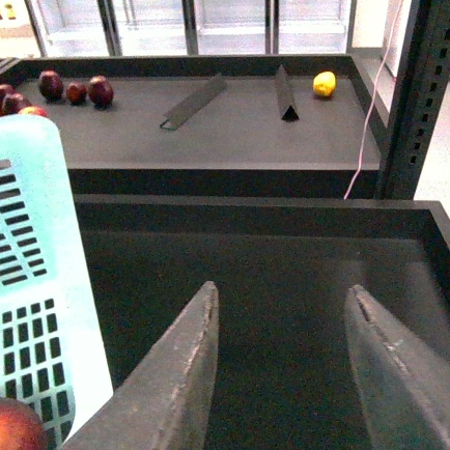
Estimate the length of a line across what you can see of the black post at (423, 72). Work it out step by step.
Actual size ~ 7.3 cm
Edges: (400, 65), (448, 80)
Size in the image = sqrt((448 - 400)**2 + (80 - 65)**2) = 50 px
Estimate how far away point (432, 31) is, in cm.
56.8
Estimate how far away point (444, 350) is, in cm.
56.1
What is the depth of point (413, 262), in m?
0.70
